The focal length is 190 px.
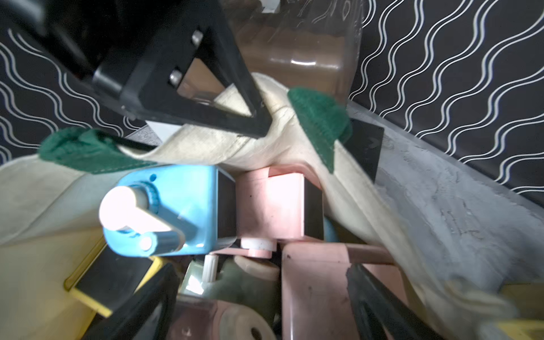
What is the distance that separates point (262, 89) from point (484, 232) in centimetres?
39.7

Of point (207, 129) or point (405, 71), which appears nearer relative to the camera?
point (207, 129)

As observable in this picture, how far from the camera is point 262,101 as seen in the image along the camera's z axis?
0.128 metres

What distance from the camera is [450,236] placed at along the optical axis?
286 mm

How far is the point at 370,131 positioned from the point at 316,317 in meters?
0.324

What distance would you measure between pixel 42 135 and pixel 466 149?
2.687ft

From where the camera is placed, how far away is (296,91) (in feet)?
0.365

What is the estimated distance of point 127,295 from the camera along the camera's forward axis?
150 millimetres

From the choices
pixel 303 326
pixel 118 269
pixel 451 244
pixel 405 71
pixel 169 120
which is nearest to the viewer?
pixel 169 120

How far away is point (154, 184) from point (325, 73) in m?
0.190

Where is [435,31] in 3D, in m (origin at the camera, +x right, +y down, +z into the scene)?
(0.274, -0.203, 0.305)

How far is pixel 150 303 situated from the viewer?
72 mm

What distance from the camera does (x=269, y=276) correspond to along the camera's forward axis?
7.01 inches

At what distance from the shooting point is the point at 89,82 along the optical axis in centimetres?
8.7

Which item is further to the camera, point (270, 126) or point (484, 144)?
point (484, 144)

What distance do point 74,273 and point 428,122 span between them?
1.815ft

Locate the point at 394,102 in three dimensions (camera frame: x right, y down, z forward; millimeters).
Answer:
(275, -128, 404)

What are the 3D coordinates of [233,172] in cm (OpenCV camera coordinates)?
(-2.9, 0.4, 17.3)

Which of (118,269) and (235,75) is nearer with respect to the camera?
(235,75)

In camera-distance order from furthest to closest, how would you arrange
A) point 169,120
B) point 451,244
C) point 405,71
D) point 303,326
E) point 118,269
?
point 405,71
point 451,244
point 118,269
point 303,326
point 169,120

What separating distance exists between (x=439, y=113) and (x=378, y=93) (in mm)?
116

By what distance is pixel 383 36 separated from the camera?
1.180 feet

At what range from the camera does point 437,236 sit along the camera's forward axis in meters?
0.288
